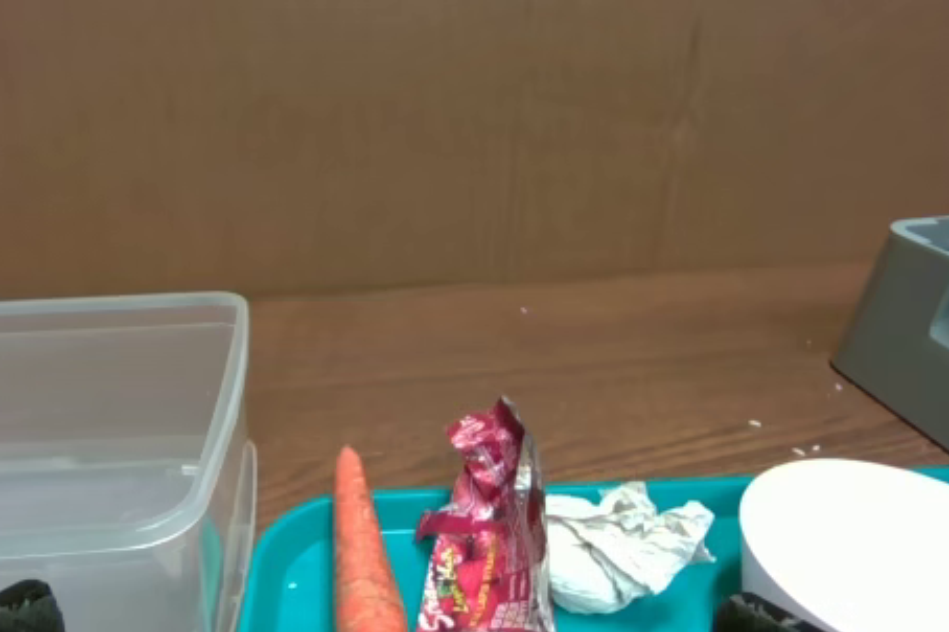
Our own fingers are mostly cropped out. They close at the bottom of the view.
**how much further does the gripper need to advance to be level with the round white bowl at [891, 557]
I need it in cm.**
14.5 cm

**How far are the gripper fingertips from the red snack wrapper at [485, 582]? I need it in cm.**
21.1 cm

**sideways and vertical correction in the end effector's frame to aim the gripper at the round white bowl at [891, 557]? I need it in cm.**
right 20.8 cm, down 11.5 cm

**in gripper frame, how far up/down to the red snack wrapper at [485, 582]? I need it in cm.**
down 13.7 cm

